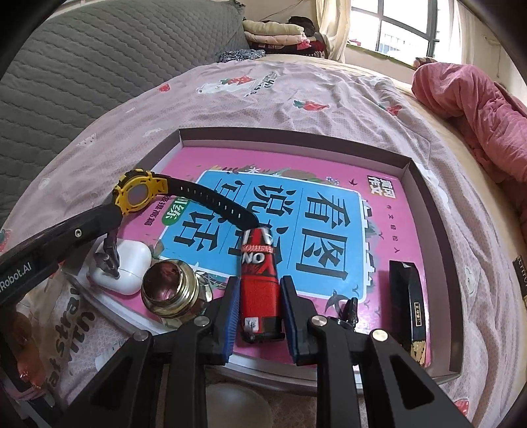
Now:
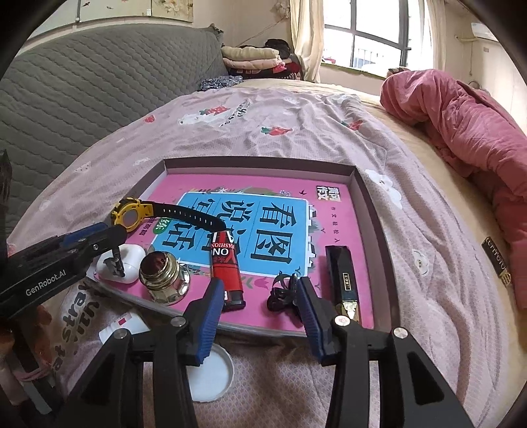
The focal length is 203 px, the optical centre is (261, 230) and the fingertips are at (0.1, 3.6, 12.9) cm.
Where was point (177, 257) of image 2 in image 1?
[195, 265]
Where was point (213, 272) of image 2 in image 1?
[243, 287]
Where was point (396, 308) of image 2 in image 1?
[459, 344]
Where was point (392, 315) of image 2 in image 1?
[453, 351]
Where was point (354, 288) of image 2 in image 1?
[423, 322]
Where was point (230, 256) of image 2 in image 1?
[266, 265]
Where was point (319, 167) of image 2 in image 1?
[368, 152]
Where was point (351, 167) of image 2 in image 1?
[406, 158]
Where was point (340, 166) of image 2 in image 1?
[394, 155]
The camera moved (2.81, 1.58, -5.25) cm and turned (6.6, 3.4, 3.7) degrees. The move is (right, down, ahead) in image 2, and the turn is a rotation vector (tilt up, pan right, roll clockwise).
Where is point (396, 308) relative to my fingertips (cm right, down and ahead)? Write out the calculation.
Match in image 1: (459, 344)
Lens distortion: too large to triangulate
Depth ≈ 11.5 cm
Right of the camera ≈ 9.7 cm
Down from the camera ≈ 5.7 cm
Offset = (right, down, depth) - fingertips = (9.7, 5.7, 11.5) - (0.1, 3.6, 12.9) = (9.6, 2.1, -1.4) cm
Would closing now pinch that exact spot? no
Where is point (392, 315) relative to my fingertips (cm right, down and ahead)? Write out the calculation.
Match in image 1: (453, 351)
Lens distortion: too large to triangulate
Depth ≈ 11.7 cm
Right of the camera ≈ 9.6 cm
Down from the camera ≈ 6.3 cm
Offset = (right, down, depth) - fingertips = (9.6, 6.3, 11.7) - (0.1, 3.6, 12.9) = (9.5, 2.7, -1.2) cm
Would closing now pinch that exact spot? no
